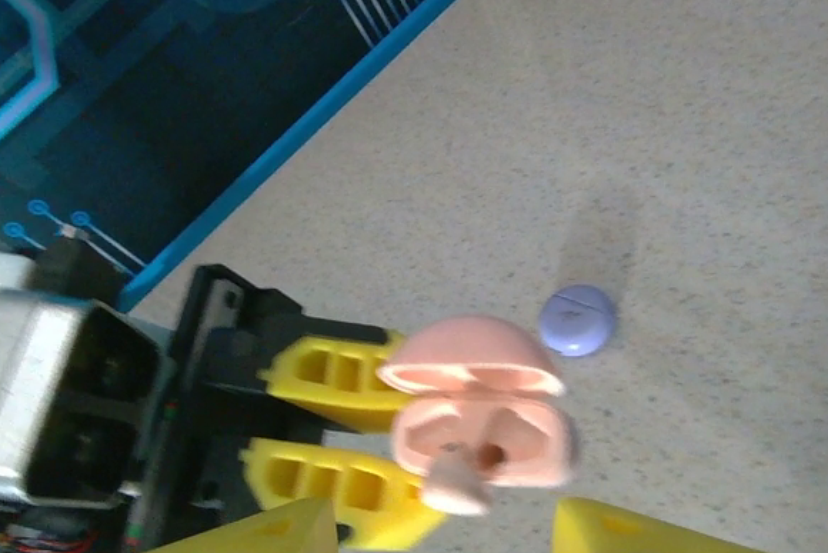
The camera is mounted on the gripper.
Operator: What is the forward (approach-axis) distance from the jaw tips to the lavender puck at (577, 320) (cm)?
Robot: About 24.7 centimetres
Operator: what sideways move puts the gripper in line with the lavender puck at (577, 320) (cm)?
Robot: Right 8.7 centimetres
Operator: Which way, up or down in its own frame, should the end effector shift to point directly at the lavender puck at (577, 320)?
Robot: Down
